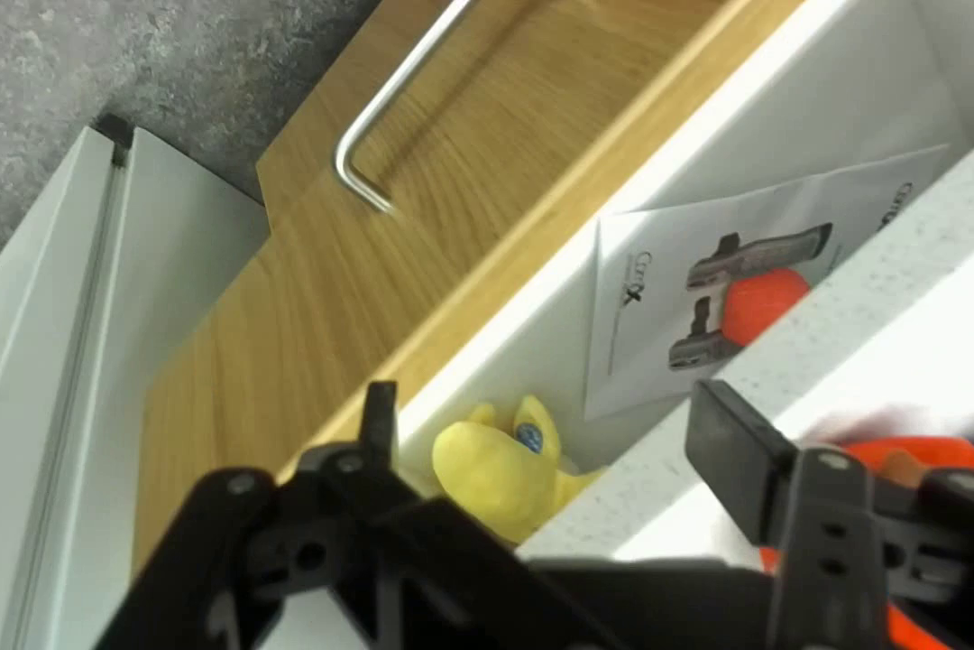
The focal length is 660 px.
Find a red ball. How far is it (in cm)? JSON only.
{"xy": [763, 294], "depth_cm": 39.1}
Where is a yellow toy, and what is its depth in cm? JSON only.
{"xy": [503, 479], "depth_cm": 38.3}
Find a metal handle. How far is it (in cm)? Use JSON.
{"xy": [354, 181], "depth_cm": 24.9}
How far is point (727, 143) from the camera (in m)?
0.339
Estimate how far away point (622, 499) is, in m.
0.247
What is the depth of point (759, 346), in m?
0.236
